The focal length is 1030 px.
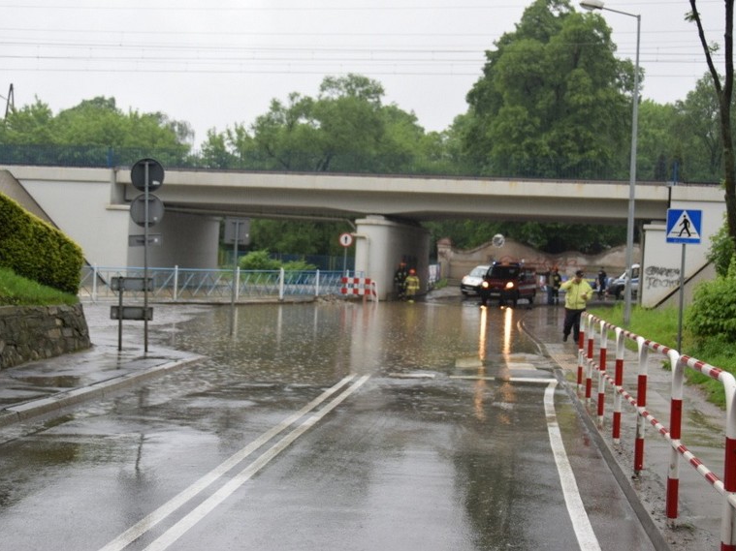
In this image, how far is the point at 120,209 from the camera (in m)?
45.3

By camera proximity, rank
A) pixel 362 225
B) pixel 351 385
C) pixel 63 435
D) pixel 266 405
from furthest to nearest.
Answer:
pixel 362 225 > pixel 351 385 > pixel 266 405 > pixel 63 435

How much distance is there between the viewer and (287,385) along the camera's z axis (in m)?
14.3

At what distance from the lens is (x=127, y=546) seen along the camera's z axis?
5914mm

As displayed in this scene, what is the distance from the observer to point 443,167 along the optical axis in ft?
146

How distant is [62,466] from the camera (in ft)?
27.2

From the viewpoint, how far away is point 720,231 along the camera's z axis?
71.4 ft

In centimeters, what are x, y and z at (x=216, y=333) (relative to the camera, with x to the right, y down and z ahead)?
(-345, 133, 2355)

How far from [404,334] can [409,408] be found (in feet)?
42.9

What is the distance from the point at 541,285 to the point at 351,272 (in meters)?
25.5

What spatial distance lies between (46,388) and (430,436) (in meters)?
4.81

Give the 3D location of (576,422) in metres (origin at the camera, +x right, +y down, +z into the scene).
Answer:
(2.36, 1.67, 11.63)

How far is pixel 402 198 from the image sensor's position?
46080 mm

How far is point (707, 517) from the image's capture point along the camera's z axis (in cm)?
657

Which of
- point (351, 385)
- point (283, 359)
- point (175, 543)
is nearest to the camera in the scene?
point (175, 543)

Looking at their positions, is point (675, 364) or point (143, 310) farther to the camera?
point (143, 310)

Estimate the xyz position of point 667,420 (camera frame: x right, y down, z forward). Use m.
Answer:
(3.15, 1.53, 10.80)

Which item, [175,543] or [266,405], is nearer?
[175,543]

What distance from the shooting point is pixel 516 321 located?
33606mm

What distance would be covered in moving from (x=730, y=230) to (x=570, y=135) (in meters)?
38.7

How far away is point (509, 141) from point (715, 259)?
40.5 metres

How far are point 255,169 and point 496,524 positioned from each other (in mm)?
39956

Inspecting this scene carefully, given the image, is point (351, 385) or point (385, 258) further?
point (385, 258)
